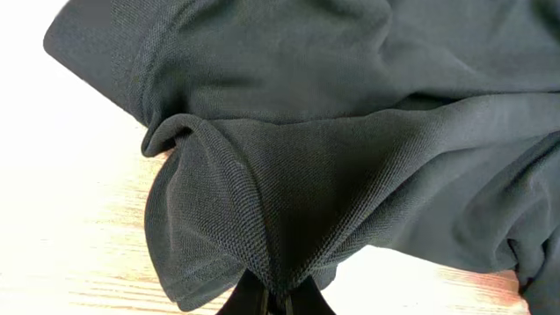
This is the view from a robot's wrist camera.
In this photo, of the spot at pixel (32, 216) and the spot at pixel (535, 281), the one closer to the camera is the spot at pixel (32, 216).
The spot at pixel (163, 32) sits six inches from the camera.
The vector from the spot at pixel (452, 74) to the spot at pixel (32, 216) has a length of twelve inches.
